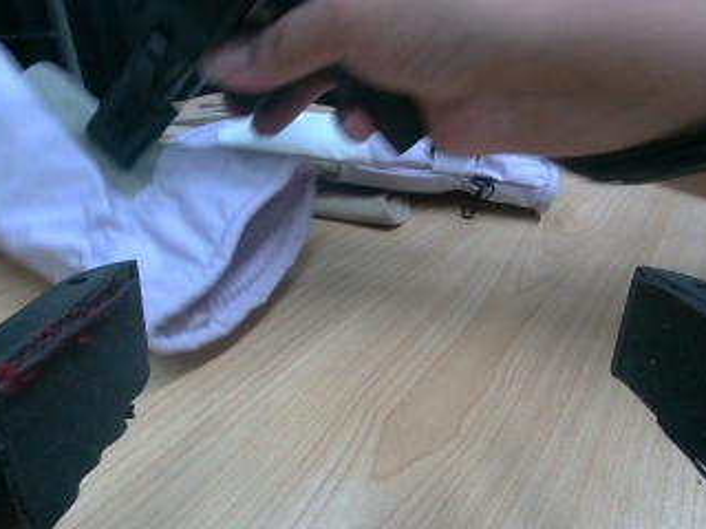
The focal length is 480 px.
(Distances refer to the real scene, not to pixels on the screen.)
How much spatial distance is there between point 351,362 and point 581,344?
0.322 ft

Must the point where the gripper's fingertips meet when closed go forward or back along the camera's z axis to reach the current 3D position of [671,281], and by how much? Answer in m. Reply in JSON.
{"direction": "back", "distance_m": 0.034}

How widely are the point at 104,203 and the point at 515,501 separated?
0.630 feet

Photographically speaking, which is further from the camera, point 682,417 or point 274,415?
point 274,415

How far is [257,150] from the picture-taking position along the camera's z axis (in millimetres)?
222

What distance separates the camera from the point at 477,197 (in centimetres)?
31.8

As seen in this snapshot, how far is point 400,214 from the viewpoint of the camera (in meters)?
0.30

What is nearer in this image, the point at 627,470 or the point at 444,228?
the point at 627,470

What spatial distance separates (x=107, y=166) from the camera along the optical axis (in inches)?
8.24

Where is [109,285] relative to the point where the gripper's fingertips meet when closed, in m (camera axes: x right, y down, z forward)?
(-0.048, -0.003, -0.033)

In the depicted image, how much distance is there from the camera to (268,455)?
6.01 inches

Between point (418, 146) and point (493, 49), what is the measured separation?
0.16m

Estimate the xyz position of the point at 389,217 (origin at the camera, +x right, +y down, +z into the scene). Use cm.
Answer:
(2.2, -2.9, 29.3)

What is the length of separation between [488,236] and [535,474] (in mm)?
161

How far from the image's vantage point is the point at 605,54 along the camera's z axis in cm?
13.1

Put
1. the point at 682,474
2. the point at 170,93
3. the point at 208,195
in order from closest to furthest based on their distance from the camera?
1. the point at 682,474
2. the point at 170,93
3. the point at 208,195

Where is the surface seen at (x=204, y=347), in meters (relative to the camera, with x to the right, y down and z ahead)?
(-0.062, 0.034, 0.195)

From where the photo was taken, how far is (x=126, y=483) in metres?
0.14

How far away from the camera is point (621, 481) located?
150 mm

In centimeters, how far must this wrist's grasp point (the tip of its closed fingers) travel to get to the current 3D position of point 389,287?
12.6

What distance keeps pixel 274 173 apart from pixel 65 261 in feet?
0.31

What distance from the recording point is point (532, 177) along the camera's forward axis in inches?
11.59

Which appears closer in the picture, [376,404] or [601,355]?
[376,404]

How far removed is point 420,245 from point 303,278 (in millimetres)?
74

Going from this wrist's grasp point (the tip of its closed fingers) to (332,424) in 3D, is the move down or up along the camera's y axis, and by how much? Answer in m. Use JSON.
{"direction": "down", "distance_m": 0.049}

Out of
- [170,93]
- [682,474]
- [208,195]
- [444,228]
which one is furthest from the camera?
[444,228]

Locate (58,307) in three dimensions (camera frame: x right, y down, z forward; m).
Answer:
(-0.045, 0.007, 0.070)
